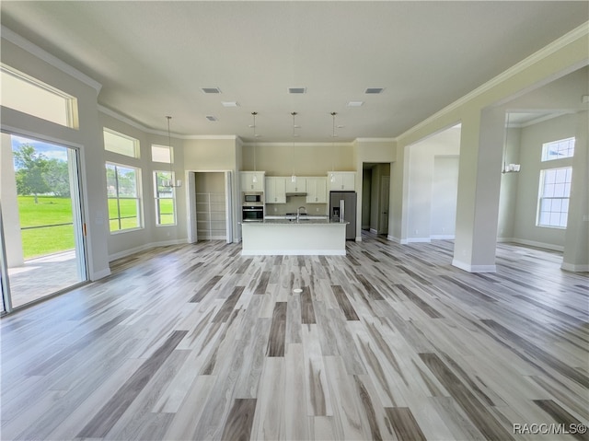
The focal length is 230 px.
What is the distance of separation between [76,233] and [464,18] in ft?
21.1

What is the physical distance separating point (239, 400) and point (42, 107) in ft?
15.8

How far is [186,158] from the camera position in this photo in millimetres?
7637

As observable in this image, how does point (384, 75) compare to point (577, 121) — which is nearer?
point (384, 75)

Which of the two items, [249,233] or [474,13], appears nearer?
[474,13]

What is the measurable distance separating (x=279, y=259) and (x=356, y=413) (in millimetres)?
4261

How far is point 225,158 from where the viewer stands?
7.68m

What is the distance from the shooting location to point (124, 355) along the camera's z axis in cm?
216

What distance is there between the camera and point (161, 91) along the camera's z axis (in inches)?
174

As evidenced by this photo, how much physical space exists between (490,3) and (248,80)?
130 inches

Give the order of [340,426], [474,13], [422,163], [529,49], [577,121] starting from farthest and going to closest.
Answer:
[422,163]
[577,121]
[529,49]
[474,13]
[340,426]

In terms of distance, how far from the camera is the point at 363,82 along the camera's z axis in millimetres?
4027

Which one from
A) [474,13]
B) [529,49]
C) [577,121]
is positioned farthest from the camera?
[577,121]

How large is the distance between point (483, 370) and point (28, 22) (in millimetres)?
6120

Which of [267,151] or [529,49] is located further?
[267,151]

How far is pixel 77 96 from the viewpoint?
3795mm

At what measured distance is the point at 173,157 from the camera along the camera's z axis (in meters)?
7.41

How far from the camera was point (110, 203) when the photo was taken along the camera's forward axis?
18.9 feet

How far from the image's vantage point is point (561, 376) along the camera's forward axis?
1.90 m

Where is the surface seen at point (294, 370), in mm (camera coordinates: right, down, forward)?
(4, 1308, 1964)

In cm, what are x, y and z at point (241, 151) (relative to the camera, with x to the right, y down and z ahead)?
(-200, -261, 852)

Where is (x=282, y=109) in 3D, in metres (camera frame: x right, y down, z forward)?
(-0.29, -2.61, 5.29)

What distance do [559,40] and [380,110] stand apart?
2831 mm
